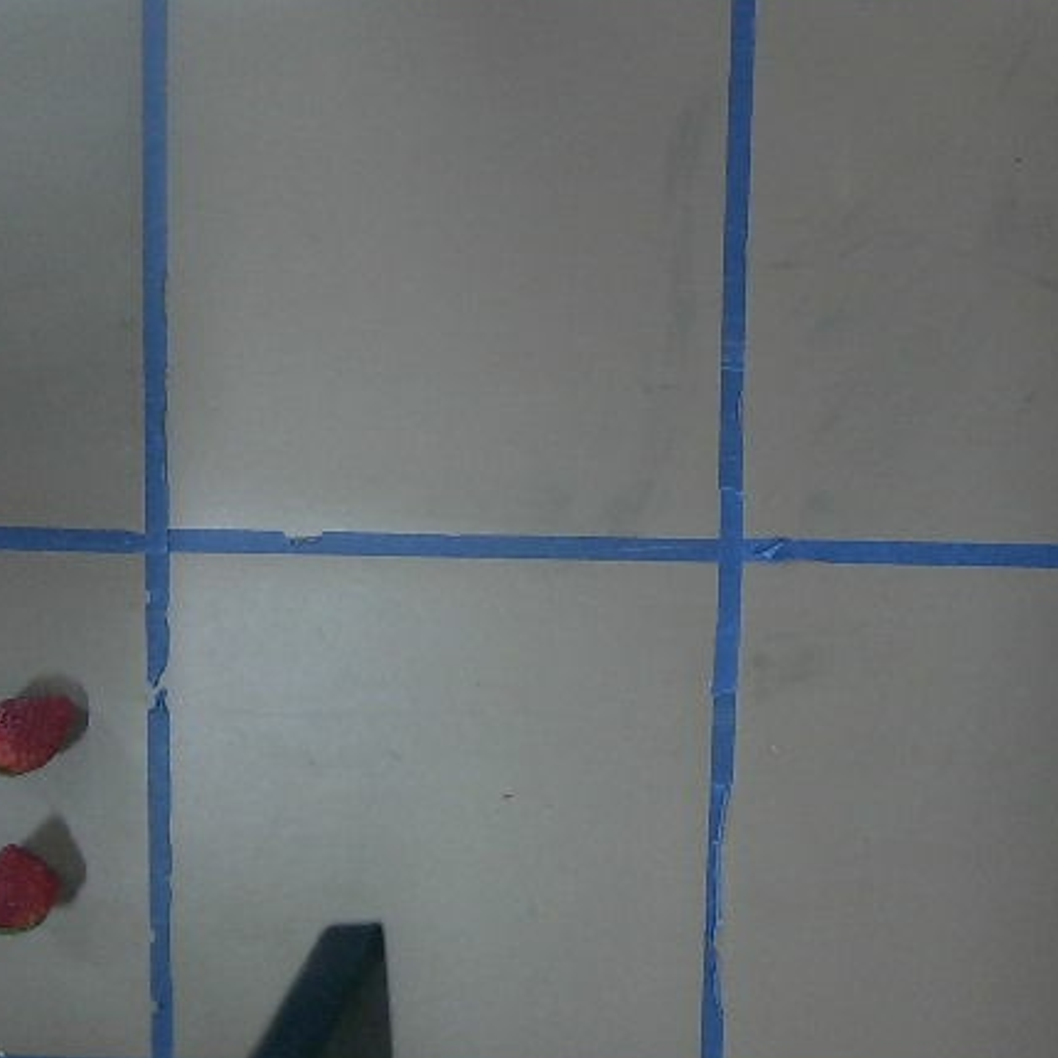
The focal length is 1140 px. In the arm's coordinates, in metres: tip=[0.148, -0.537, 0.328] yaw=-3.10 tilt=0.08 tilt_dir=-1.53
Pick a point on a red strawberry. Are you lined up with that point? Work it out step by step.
Red strawberry: pixel (15, 896)
Going straight down, the gripper lands at: (678, 654)
Offset right in the picture ≈ -0.274 m
Offset up in the picture ≈ -0.093 m
Picture right, in the arm's axes = (cos(yaw), sin(yaw)) = (cos(-3.10), sin(-3.10)) = (-0.999, -0.042)
Picture up, in the arm's axes = (-sin(yaw), cos(yaw)) = (0.042, -0.999)
Move = offset right × picture right + offset up × picture up = -0.274 × (-0.999, -0.042) + (-0.093) × (0.042, -0.999) = (0.270, 0.104) m
Goal = tip + move = (0.148, -0.537) + (0.270, 0.104) = (0.418, -0.433) m
Length of the move = √(0.270² + 0.104²) = 0.289 m
Lined up (within 0.02 m)? 0.289 ≥ 0.02, so no
